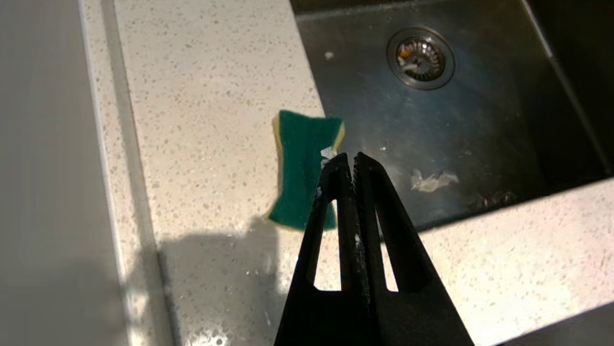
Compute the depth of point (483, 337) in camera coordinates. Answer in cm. 29.8 cm
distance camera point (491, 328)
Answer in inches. 11.8 in
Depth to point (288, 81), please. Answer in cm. 34.7 cm
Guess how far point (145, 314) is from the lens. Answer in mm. 238 mm
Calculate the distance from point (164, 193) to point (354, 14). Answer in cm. 48.7 cm
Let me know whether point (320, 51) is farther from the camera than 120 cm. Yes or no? No
